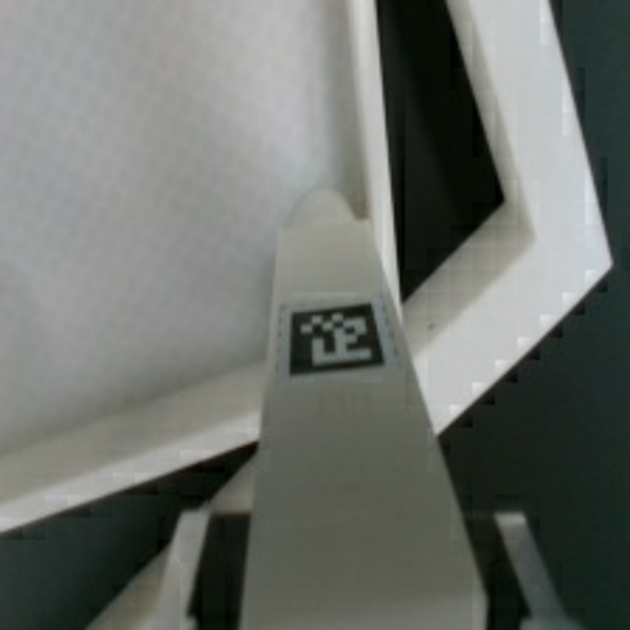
pixel x=139, y=175 distance from lens: 17.1 centimeters.
farther item, pixel x=594, y=71 vs pixel x=105, y=555: Pixel x=105, y=555.
est. distance pixel x=594, y=71 to pixel x=175, y=122: 15.5 centimeters.
depth at pixel x=175, y=122: 16.1 centimeters.
pixel x=482, y=465 camera depth: 20.1 centimeters.
